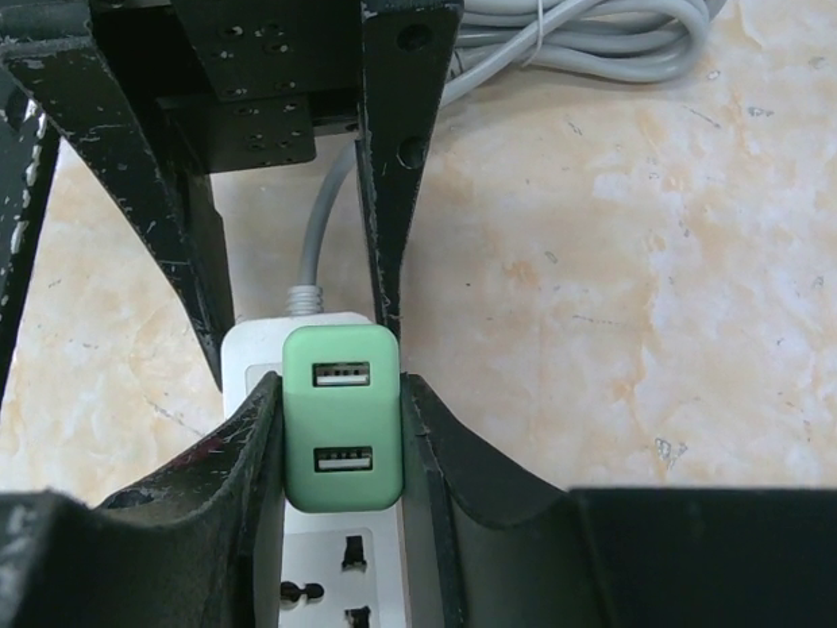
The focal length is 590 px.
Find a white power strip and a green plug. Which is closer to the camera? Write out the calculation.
White power strip: at (317, 532), depth: about 16.5 cm
Green plug: at (340, 358), depth: about 12.6 cm
Compare the depths: 12.6 < 16.5
Closer: green plug
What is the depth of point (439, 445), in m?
0.097
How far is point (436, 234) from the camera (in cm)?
24.7
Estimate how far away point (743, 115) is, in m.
0.254
